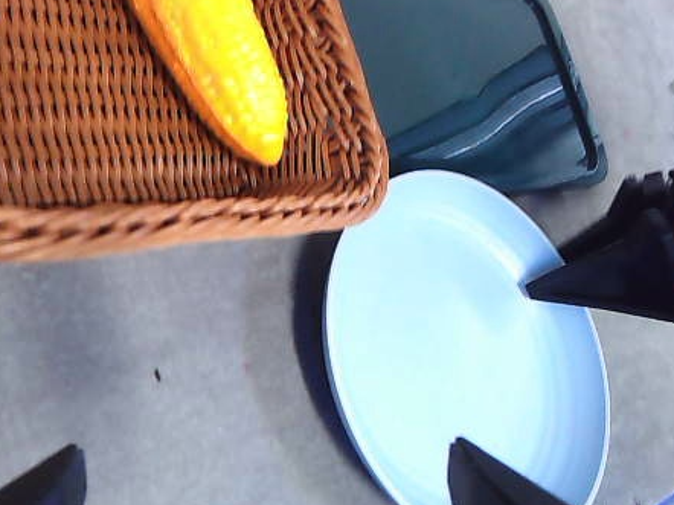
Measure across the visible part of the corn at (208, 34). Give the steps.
Physical size ≈ 4.5 cm
Endpoints: (161, 58), (254, 12)
Size in the image = √((254 − 161)² + (58 − 12)²) = 104 px
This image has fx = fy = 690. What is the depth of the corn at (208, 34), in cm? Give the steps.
Distance = focal length × physical size ÷ size in the image = 690 × 4.5 ÷ 104 = 29.9 cm
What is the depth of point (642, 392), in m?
0.469
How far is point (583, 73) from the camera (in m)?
0.555
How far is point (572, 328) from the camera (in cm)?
42.2
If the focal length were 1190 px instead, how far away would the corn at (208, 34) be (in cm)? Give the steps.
Distance = focal length × physical size ÷ size in the image = 1190 × 4.5 ÷ 104 = 51.5 cm
